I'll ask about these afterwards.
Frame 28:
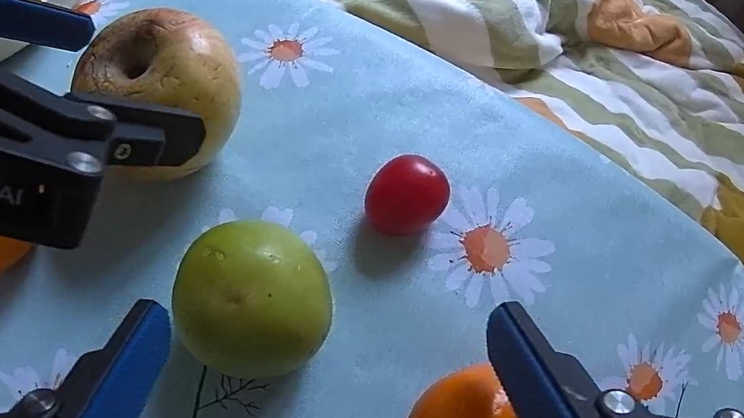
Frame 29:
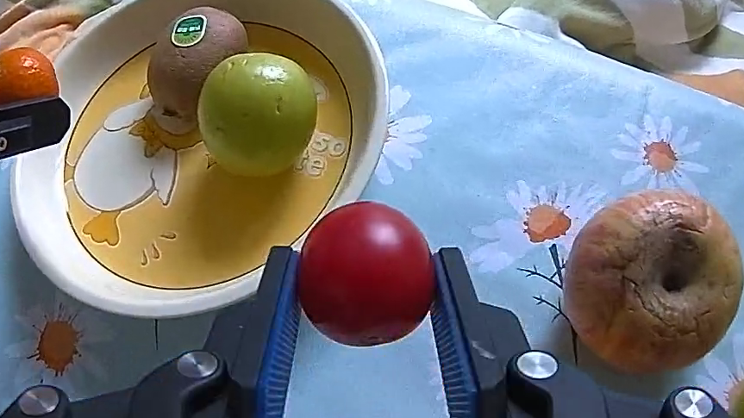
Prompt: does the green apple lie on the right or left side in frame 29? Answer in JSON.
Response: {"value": "left"}

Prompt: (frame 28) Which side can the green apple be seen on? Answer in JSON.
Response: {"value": "left"}

